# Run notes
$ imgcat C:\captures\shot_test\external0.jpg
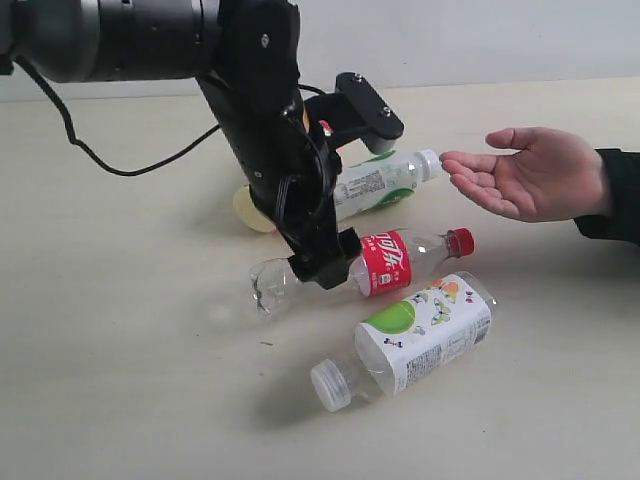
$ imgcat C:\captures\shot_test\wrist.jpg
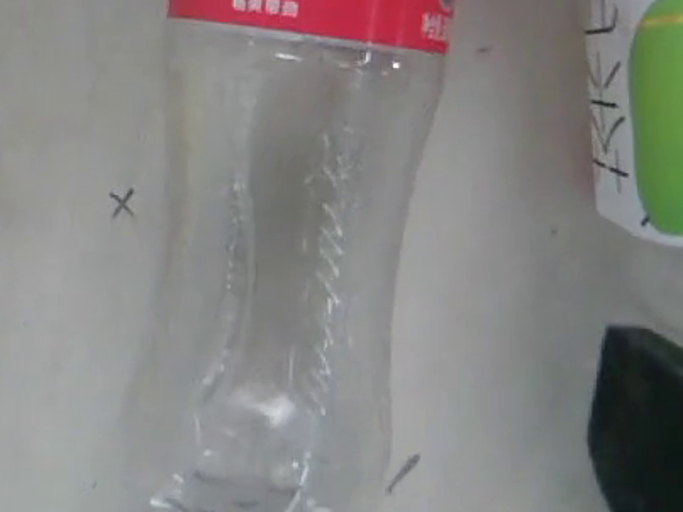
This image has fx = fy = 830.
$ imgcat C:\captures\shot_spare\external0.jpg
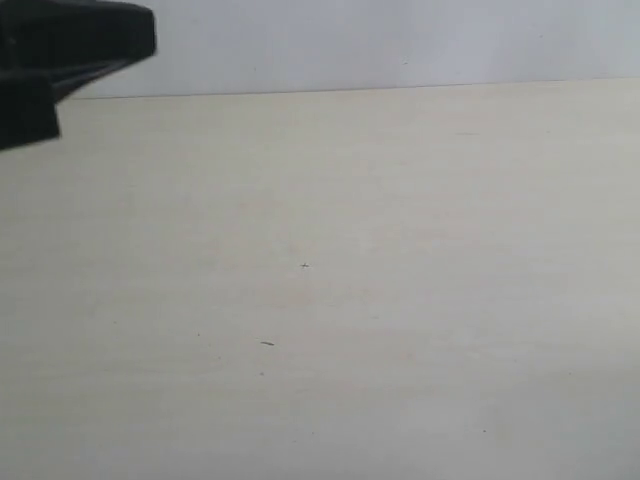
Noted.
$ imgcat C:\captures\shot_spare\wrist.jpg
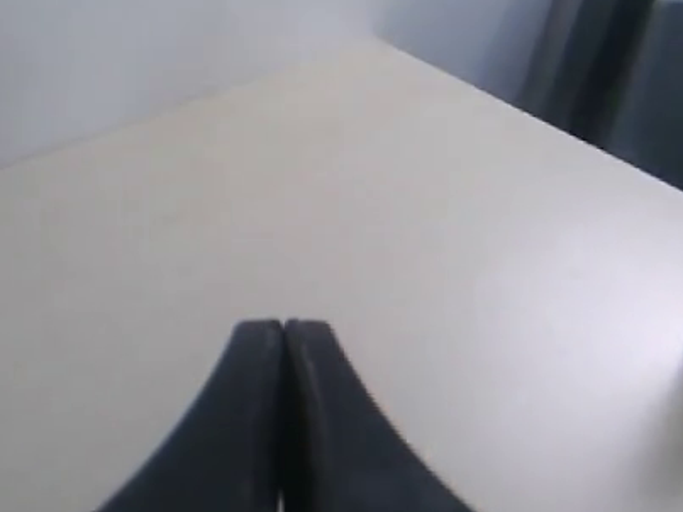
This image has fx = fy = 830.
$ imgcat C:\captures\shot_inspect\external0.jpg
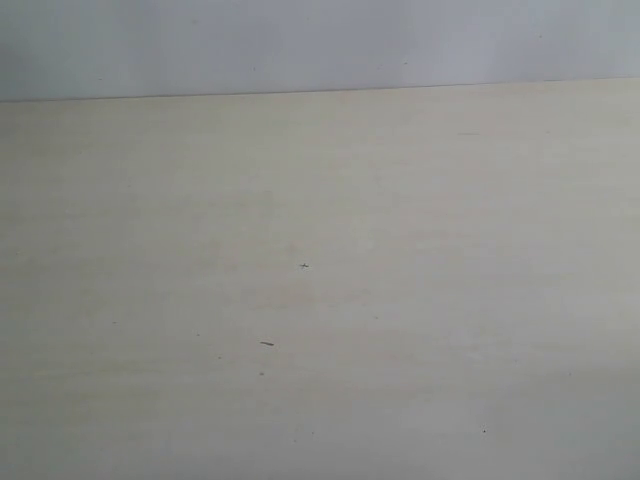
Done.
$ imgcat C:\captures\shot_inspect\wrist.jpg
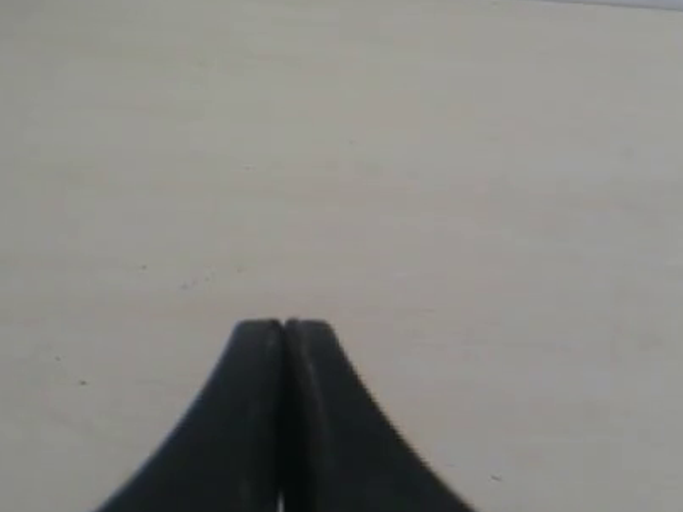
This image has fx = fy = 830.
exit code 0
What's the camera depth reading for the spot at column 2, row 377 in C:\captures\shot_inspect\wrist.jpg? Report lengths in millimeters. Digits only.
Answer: 330
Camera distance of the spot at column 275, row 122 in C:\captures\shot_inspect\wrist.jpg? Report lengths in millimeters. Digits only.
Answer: 487
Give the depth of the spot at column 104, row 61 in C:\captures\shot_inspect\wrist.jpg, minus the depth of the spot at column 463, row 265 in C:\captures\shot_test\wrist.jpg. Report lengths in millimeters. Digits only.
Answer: 293
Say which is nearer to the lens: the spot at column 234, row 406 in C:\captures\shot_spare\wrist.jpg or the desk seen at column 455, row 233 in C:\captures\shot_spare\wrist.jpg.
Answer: spot at column 234, row 406 in C:\captures\shot_spare\wrist.jpg
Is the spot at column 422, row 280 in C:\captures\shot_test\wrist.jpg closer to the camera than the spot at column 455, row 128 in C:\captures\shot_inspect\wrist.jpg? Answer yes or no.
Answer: Yes
